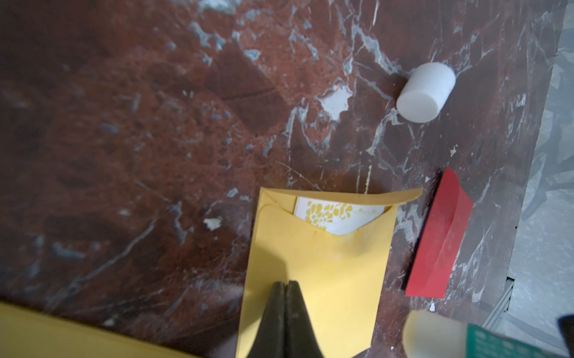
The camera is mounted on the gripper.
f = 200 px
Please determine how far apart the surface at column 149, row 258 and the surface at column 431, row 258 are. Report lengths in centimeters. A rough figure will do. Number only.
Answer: 22
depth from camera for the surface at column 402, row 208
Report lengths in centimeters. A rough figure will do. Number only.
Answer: 15
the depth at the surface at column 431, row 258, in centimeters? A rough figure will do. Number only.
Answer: 18
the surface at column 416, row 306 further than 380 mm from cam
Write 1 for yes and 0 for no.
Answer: 0
